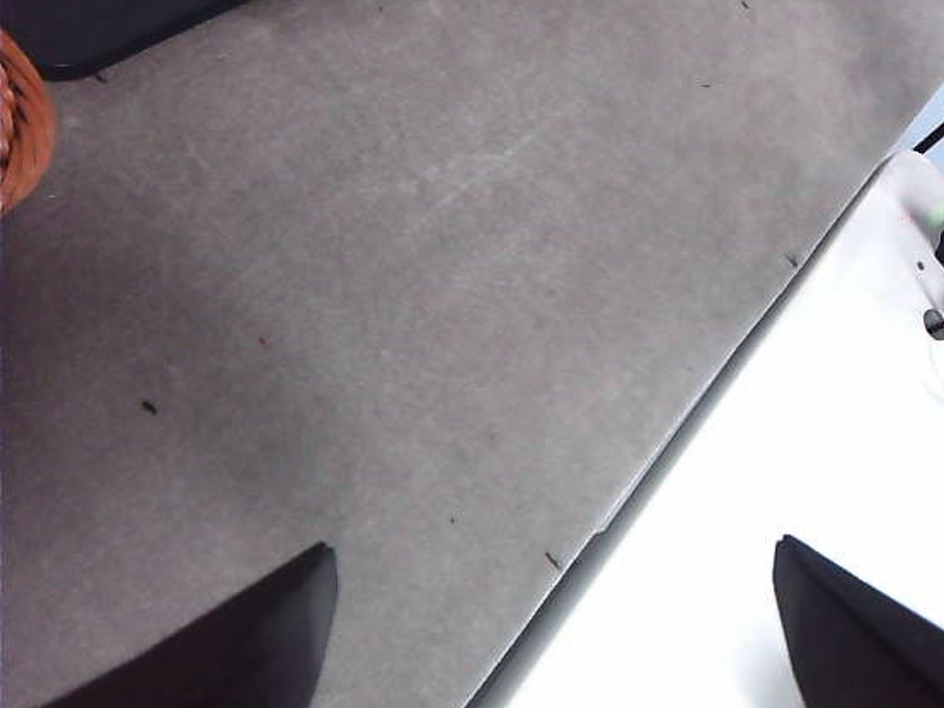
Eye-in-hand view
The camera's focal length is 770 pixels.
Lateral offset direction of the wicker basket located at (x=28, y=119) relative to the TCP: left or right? left
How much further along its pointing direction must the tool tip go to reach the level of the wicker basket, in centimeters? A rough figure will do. 11 cm
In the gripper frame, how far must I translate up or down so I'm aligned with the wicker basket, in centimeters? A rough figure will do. up: 6 cm
